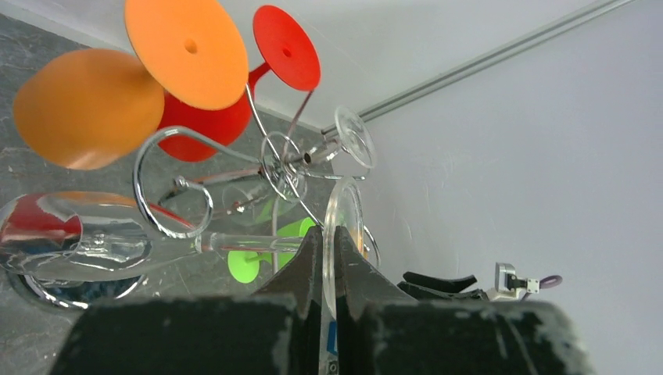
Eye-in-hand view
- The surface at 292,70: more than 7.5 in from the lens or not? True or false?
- True
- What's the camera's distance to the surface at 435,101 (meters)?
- That's 0.923 m.
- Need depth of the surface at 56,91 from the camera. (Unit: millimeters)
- 222 mm or so.
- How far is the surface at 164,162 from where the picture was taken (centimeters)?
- About 53.8 cm from the camera.
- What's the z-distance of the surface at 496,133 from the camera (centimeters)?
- The camera is 83.7 cm from the surface at 496,133.
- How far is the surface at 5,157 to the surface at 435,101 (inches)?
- My estimate is 34.1 in.
